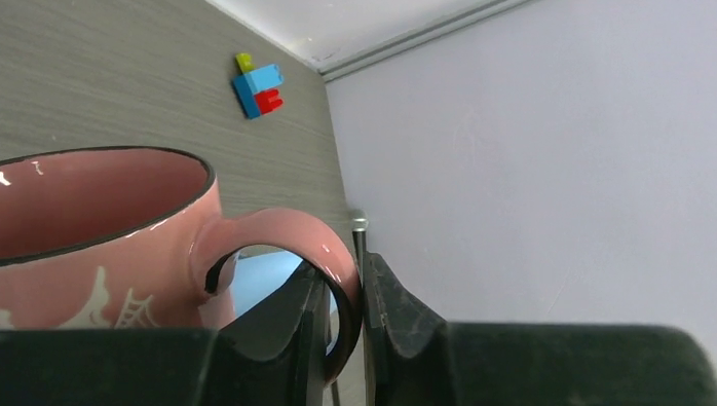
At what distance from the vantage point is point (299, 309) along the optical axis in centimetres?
9.0

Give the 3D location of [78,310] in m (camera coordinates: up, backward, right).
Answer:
(-0.025, -0.099, -0.064)

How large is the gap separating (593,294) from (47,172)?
80.1cm

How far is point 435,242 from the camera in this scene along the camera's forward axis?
2.864 ft

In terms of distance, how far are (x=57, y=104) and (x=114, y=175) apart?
0.32 metres

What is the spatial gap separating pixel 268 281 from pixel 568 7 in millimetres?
752

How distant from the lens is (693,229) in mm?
700

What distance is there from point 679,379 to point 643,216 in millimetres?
827

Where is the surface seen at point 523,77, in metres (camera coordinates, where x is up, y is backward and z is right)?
(0.232, -0.823, 0.304)

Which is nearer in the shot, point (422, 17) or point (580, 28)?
point (580, 28)

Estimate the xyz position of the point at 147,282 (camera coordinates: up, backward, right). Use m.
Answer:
(-0.019, -0.106, -0.051)

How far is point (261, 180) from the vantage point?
66.7 centimetres

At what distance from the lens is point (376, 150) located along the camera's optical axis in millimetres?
936

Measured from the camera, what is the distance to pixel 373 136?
0.94m

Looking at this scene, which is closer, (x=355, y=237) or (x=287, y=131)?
(x=287, y=131)

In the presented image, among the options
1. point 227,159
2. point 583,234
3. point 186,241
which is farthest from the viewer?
point 583,234

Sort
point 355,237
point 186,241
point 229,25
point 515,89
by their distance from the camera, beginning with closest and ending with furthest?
point 186,241, point 229,25, point 515,89, point 355,237

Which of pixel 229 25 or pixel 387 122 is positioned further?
pixel 387 122

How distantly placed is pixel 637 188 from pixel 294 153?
577mm

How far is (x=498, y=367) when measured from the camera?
32mm

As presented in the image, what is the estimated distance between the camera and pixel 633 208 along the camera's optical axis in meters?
0.74

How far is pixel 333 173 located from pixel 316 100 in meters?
0.15

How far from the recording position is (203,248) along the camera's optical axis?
0.12m
